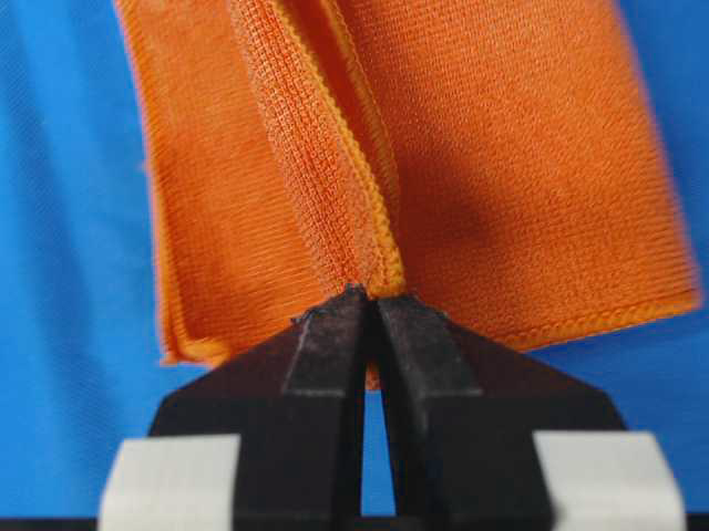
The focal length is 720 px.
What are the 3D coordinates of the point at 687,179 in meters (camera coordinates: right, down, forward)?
(0.091, -0.026, 0.194)

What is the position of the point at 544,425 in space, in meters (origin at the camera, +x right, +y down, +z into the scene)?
(0.022, 0.017, 0.081)

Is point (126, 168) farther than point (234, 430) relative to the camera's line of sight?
Yes

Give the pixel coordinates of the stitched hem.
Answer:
(382, 272)

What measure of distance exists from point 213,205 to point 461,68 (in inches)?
2.95

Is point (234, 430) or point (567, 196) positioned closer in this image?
point (234, 430)

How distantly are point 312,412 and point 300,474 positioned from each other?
1.0cm

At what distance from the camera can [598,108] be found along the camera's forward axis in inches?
7.18

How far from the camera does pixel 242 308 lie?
0.618ft

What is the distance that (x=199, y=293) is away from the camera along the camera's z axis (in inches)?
7.53

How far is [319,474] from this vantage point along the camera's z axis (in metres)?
0.079

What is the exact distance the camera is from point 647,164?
0.178 metres

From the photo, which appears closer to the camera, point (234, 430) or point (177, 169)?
point (234, 430)

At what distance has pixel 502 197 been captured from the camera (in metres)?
0.179

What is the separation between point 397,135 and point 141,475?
0.127 m

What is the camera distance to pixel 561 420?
82 millimetres

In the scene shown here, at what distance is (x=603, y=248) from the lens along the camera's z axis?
0.578 feet

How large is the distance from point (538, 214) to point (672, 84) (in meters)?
0.060
